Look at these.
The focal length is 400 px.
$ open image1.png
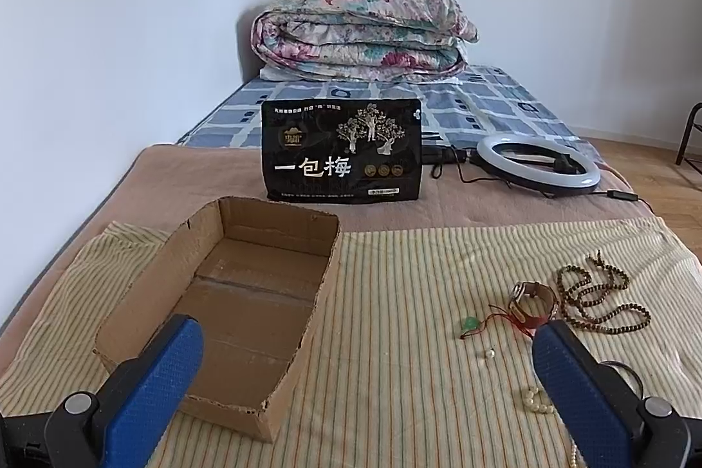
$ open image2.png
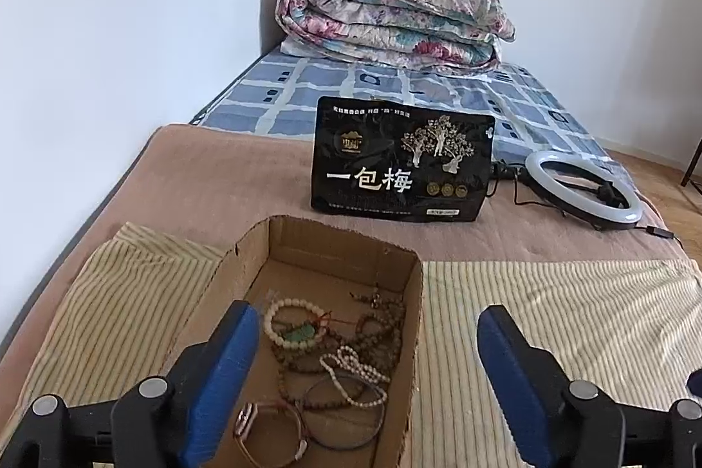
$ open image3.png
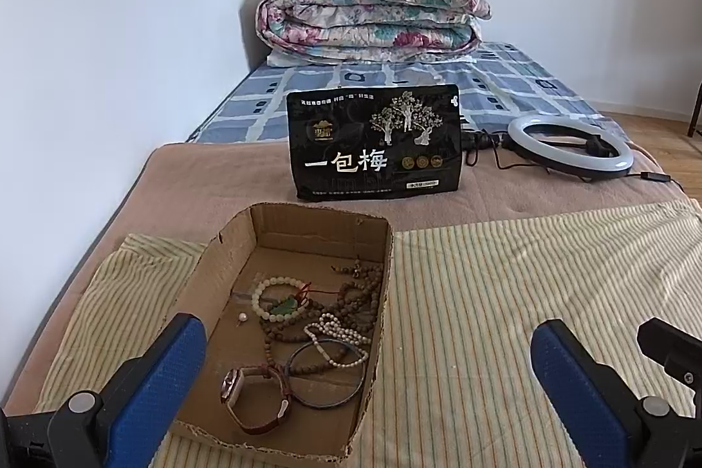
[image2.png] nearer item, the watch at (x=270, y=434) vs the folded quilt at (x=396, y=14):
the watch
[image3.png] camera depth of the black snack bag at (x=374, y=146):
54.0 cm
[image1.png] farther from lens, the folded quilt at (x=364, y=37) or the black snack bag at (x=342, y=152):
the folded quilt
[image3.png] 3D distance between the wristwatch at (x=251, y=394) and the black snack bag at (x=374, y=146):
35.7 cm
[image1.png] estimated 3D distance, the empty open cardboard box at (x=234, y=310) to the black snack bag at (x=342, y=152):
28.7 cm
